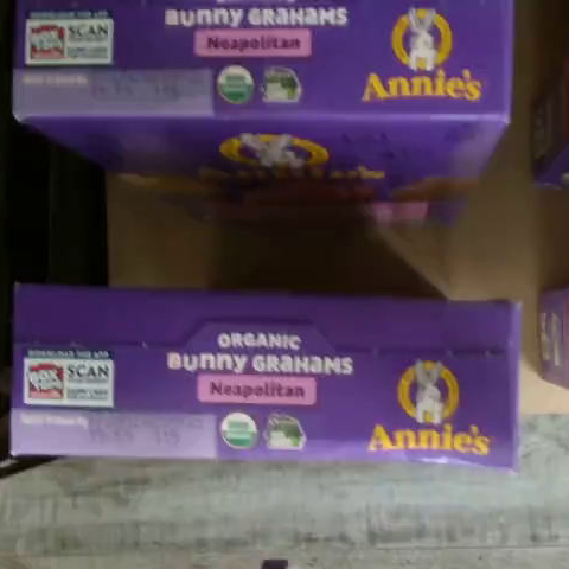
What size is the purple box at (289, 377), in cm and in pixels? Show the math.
True span ≈ 13.5 cm
Endpoints: (14, 370), (517, 384)
Span in the image = √((517 − 14)² + (384 − 370)²) = 503 px
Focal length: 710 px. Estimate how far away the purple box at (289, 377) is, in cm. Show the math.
Depth = focal length × true span / span in the image = 710 × 13.5 / 503 = 19.1 cm
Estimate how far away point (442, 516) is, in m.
0.449
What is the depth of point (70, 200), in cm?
36.2
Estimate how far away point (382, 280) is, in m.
0.394
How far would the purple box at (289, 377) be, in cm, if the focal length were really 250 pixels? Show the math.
Depth = focal length × true span / span in the image = 250 × 13.5 / 503 = 6.7 cm
